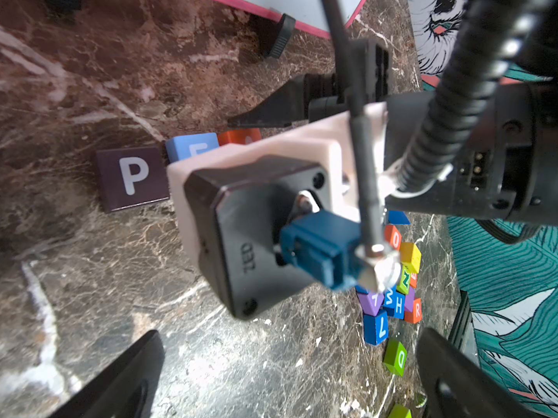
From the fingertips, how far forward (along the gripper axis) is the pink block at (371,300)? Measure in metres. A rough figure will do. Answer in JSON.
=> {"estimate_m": 0.15}
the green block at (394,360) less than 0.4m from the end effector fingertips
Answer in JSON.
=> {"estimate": true}
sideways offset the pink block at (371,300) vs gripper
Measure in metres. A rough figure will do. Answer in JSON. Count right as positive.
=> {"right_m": 0.09}
